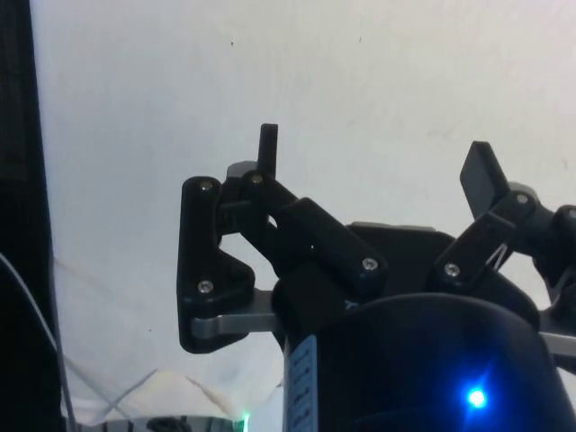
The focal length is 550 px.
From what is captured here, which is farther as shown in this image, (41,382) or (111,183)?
(41,382)

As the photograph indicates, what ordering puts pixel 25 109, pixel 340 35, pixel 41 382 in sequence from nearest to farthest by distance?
pixel 340 35 < pixel 25 109 < pixel 41 382

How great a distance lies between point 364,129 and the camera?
0.547 meters

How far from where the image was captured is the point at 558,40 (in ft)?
1.621

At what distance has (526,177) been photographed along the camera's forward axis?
1.887ft

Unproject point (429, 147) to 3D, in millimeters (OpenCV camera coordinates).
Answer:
(142, -80, 558)

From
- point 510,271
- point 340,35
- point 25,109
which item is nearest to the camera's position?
point 340,35

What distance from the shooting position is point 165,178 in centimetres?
58.8

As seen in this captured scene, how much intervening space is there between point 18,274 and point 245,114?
0.354m

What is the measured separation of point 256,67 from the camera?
51.6 centimetres

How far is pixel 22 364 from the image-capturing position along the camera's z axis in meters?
0.763

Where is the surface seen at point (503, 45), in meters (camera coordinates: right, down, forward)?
(0.193, -0.163, 0.498)

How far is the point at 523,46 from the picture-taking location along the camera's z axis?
0.498 meters

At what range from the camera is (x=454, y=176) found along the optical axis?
1.890 ft

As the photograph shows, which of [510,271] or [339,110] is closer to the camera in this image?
[339,110]

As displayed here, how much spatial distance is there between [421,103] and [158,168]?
277 mm

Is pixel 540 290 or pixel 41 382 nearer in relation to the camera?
pixel 540 290

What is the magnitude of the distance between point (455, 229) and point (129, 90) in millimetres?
376

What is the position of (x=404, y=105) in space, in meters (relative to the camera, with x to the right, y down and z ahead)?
(0.112, -0.116, 0.533)

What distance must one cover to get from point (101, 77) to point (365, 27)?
253 millimetres

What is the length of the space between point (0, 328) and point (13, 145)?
0.939 ft

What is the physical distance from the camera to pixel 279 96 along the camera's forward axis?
0.531 metres

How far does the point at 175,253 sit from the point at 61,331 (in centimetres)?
21.2
